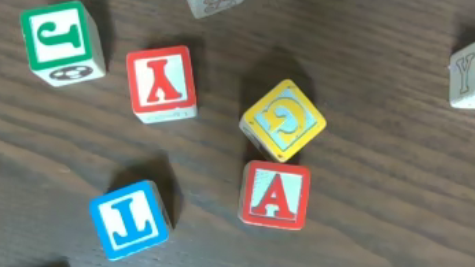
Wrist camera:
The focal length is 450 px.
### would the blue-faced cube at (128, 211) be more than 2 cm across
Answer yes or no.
yes

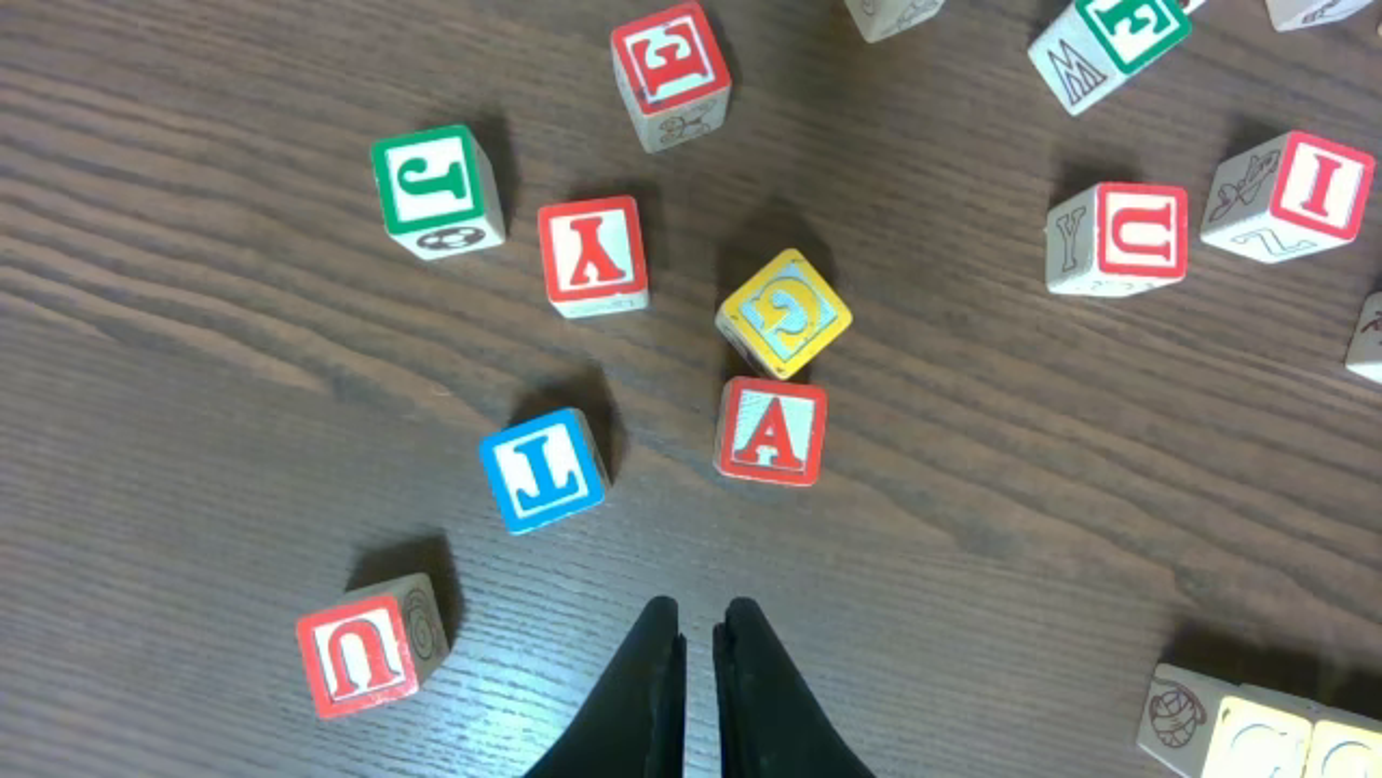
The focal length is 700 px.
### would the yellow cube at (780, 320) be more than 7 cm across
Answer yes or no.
no

